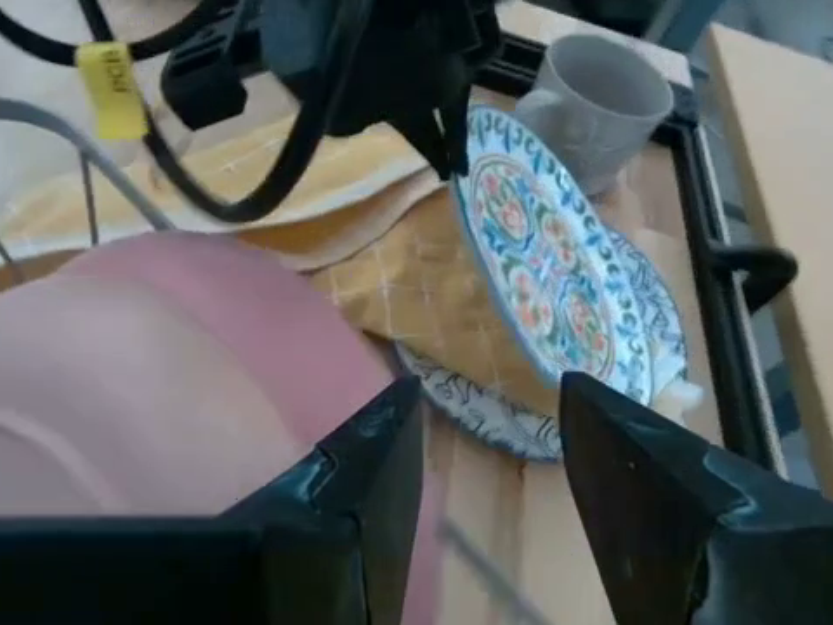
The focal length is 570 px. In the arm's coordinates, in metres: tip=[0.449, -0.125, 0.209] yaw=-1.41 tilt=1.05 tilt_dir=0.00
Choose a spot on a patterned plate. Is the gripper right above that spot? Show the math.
Patterned plate: pixel (561, 292)
Spot straight below the gripper: (337, 611)
Offset right in the picture ~ 0.112 m
Offset up in the picture ~ 0.173 m
Picture right, in the arm's axes = (cos(yaw), sin(yaw)) = (cos(-1.41), sin(-1.41)) = (0.160, -0.987)
Picture up, in the arm's axes = (-sin(yaw), cos(yaw)) = (0.987, 0.160)
Move = offset right * picture right + offset up * picture up = 0.112 * (0.160, -0.987) + 0.173 * (0.987, 0.160) = (0.189, -0.083) m
Target = tip + move = (0.449, -0.125) + (0.189, -0.083) = (0.638, -0.208) m
Length of the move = sqrt(0.189**2 + (-0.083)**2) = 0.206 m
Lined up (within 0.02 m)? 0.206 >= 0.02, so no
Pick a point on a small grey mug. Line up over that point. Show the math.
Small grey mug: pixel (583, 106)
Spot straight below the gripper: (337, 611)
Offset right in the picture ~ 0.124 m
Offset up in the picture ~ 0.305 m
Picture right, in the arm's axes = (cos(yaw), sin(yaw)) = (cos(-1.41), sin(-1.41)) = (0.160, -0.987)
Picture up, in the arm's axes = (-sin(yaw), cos(yaw)) = (0.987, 0.160)
Move = offset right * picture right + offset up * picture up = 0.124 * (0.160, -0.987) + 0.305 * (0.987, 0.160) = (0.321, -0.074) m
Target = tip + move = (0.449, -0.125) + (0.321, -0.074) = (0.770, -0.199) m
Length of the move = sqrt(0.321**2 + (-0.074)**2) = 0.329 m
Lined up before the move (within 0.02 m)? 0.329 >= 0.02, so no
